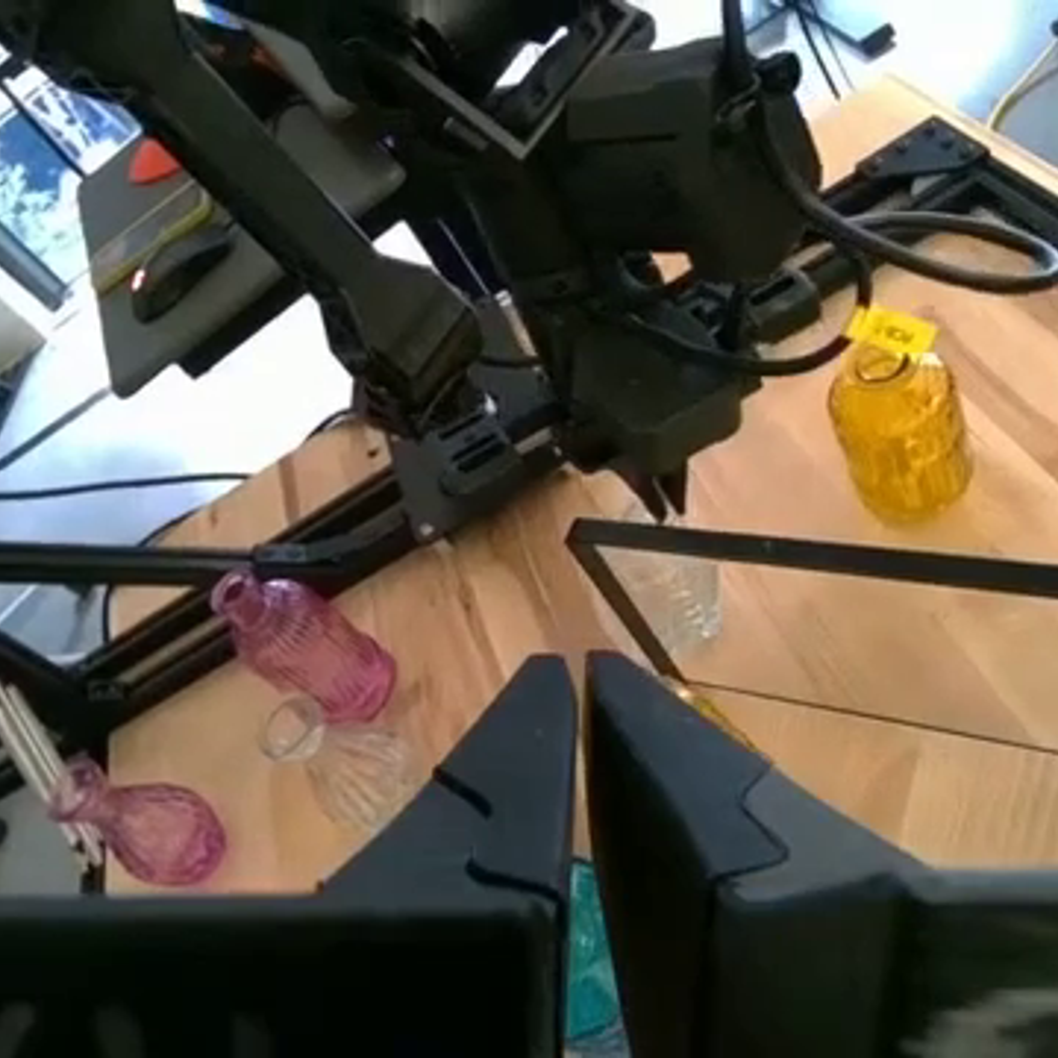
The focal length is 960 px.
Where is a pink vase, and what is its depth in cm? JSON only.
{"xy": [154, 821], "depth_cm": 57.5}
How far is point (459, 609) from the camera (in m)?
0.634
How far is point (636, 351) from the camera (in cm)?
38.1
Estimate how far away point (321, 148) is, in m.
1.006
